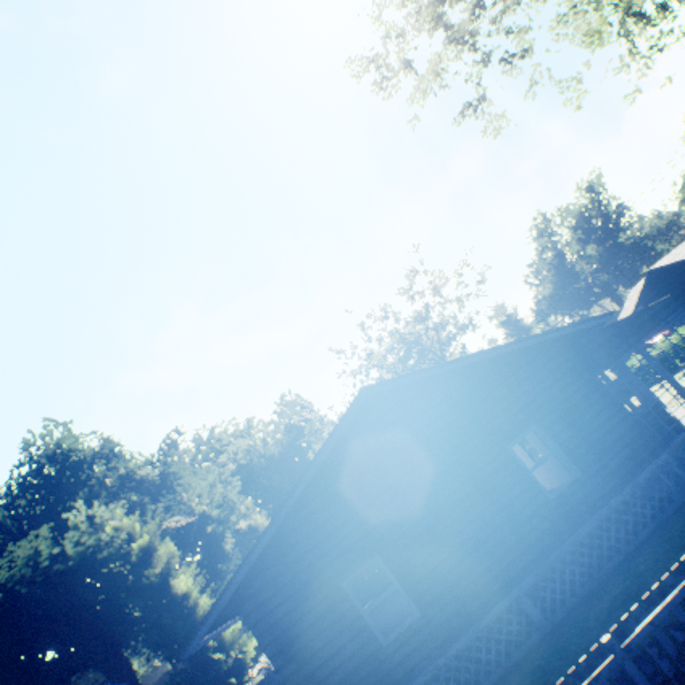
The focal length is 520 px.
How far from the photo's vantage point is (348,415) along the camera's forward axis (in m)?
12.1

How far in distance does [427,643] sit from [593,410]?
22.4ft

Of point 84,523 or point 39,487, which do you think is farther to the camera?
point 39,487

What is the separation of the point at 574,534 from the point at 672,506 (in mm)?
2592

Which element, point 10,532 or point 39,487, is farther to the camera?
point 39,487

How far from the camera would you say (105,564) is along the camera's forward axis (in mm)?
40437

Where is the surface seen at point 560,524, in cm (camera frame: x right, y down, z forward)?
(512, 429, 1158)

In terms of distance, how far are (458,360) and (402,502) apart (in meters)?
3.66

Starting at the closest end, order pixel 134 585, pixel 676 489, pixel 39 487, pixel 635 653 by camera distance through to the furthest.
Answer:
pixel 635 653 → pixel 676 489 → pixel 134 585 → pixel 39 487

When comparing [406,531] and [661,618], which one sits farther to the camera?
[406,531]

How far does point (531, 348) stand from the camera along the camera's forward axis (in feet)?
43.3

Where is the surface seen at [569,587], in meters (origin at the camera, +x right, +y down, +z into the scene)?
(5.18, 5.59, 11.16)

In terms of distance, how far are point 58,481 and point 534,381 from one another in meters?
48.6

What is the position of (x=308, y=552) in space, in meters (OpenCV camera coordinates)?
(-0.72, 4.78, 11.51)

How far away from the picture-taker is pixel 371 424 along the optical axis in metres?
12.6

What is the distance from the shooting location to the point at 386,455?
12264 mm

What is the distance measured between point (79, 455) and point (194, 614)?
75.0 ft

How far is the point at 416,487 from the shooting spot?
1197 cm

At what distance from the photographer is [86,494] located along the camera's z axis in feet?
144

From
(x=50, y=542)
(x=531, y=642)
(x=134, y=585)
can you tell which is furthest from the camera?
(x=50, y=542)

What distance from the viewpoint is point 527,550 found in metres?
11.4

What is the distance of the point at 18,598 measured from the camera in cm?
3790

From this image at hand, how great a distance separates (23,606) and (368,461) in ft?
120
